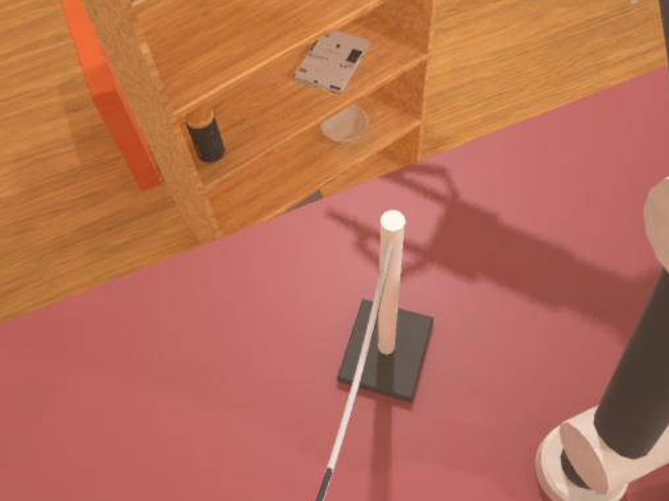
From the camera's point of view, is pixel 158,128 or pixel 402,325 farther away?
Pixel 158,128
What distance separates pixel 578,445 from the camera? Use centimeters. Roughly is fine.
54 cm
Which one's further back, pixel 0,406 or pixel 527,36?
Pixel 527,36
